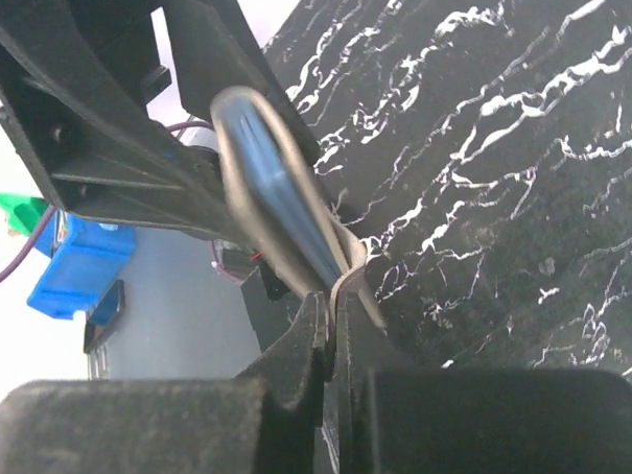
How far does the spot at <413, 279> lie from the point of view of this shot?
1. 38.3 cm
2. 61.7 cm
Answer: 1
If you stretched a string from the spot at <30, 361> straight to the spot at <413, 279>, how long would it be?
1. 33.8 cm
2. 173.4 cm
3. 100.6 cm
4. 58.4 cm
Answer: 3
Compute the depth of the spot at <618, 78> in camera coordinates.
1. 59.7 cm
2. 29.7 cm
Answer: 2
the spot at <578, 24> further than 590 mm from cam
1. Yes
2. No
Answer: 2
